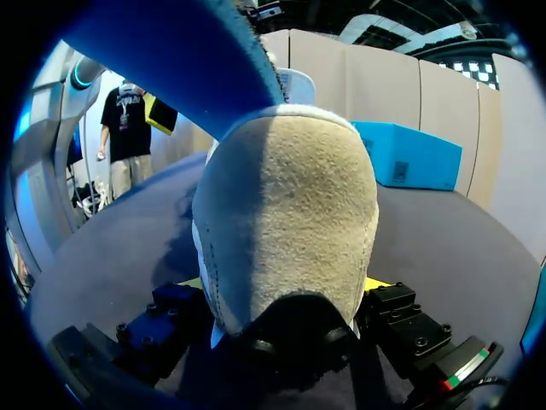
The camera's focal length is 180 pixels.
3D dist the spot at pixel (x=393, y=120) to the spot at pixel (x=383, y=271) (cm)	193.1
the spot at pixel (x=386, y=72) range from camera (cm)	120.4
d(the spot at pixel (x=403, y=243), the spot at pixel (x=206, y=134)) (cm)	208.0
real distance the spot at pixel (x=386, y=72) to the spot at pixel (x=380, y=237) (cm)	199.1
